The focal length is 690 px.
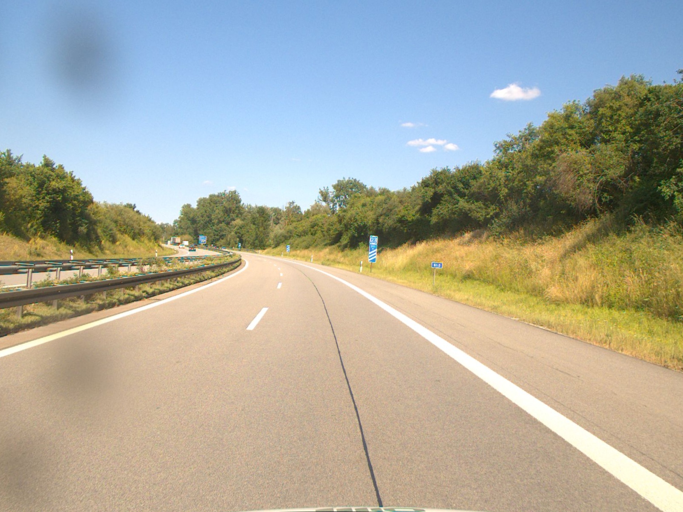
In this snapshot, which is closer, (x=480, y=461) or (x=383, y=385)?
(x=480, y=461)

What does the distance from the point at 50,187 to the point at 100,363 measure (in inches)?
2445

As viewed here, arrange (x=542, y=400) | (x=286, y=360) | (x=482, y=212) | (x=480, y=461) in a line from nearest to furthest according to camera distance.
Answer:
(x=480, y=461) → (x=542, y=400) → (x=286, y=360) → (x=482, y=212)

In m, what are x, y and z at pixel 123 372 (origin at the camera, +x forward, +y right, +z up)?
(9.15, -2.91, -1.48)

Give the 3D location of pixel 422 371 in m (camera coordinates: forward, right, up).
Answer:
(9.19, 1.08, -1.47)

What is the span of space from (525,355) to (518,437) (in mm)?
5064

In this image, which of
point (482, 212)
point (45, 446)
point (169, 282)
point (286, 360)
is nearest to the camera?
point (45, 446)

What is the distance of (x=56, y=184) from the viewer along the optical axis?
67000 mm

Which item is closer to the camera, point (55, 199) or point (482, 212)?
point (482, 212)

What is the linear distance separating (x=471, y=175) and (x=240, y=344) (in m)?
46.0

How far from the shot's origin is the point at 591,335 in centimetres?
1346

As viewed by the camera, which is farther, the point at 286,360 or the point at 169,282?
the point at 169,282

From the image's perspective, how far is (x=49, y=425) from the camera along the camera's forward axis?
6.29 metres

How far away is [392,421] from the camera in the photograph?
256 inches

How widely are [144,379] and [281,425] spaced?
3.08 meters

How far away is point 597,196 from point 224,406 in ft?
101

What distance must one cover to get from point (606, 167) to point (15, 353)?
88.2 ft

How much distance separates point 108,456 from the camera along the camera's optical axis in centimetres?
531

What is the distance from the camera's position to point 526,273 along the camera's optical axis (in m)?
30.6

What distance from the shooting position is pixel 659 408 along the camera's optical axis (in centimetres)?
697

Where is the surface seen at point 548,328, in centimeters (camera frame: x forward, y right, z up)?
(1477, 441, -148)

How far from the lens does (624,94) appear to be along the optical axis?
33.0 metres

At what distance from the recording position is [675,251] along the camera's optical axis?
19.5 metres
